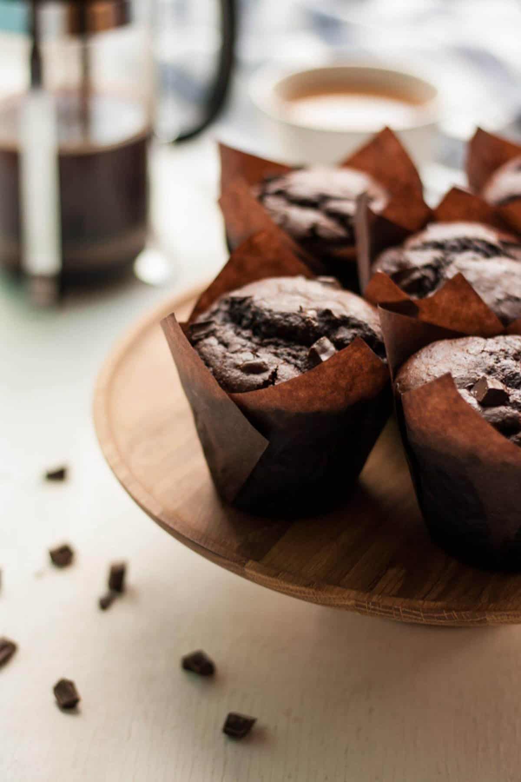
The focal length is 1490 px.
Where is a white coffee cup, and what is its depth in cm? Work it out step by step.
Location: (345, 110)
Endpoints: (256, 105), (439, 112)
Size in pixels = √((439 − 256)² + (112 − 105)²) = 183 px
Physical size ≈ 9.2 cm
Distance = focal length × physical size / size in pixels = 1490 × 9.2 / 183 = 74.9 cm
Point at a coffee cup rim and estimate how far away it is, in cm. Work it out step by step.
Location: (287, 74)
Endpoints: (250, 89), (439, 95)
Size in pixels = √((439 − 250)² + (95 − 89)²) = 189 px
Physical size ≈ 9.5 cm
Distance = focal length × physical size / size in pixels = 1490 × 9.5 / 189 = 74.9 cm
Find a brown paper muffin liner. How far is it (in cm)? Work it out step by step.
Location: (283, 417)
Endpoints: (232, 255), (316, 508)
Size in pixels = √((316 − 232)² + (508 − 255)²) = 267 px
Physical size ≈ 9.0 cm
Distance = focal length × physical size / size in pixels = 1490 × 9.0 / 267 = 50.2 cm
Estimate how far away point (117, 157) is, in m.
0.67
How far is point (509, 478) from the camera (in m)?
0.47
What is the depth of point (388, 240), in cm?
58.1
